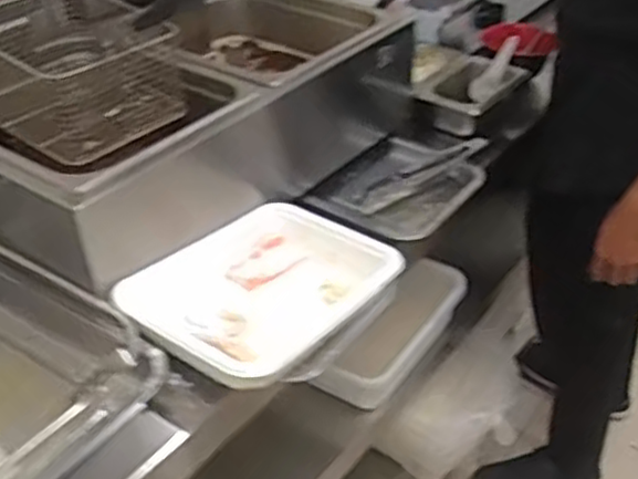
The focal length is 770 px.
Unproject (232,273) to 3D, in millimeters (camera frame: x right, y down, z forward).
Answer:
(-95, 39, 876)

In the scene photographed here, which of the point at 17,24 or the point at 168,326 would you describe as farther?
the point at 17,24

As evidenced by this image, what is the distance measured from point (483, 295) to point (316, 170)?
25.62 inches

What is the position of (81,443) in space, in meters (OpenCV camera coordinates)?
(-0.210, 0.181, 0.699)

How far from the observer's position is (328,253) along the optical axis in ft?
2.86

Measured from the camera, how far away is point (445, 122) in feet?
3.65

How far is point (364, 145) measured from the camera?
1144mm

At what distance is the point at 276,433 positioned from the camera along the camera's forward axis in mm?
1507

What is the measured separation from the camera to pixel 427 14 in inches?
47.00

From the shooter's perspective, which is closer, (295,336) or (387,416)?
(295,336)

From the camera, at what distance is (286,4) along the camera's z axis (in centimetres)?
115.6

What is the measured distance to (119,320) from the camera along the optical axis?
2.453ft

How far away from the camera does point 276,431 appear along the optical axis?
1.51 metres

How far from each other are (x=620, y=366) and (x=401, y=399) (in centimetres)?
41.8

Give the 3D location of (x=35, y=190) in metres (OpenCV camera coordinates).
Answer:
(-0.260, -0.045, 0.735)

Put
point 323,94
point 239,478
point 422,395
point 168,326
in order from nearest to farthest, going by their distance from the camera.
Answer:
point 168,326
point 323,94
point 422,395
point 239,478

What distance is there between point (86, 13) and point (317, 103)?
0.34 metres

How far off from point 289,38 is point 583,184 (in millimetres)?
480

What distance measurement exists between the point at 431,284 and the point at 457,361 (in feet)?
0.54

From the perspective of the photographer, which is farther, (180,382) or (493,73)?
(493,73)

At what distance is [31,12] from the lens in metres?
0.92

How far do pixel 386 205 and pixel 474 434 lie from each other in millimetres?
549

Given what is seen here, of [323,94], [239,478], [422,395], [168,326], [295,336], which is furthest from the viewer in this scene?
[239,478]
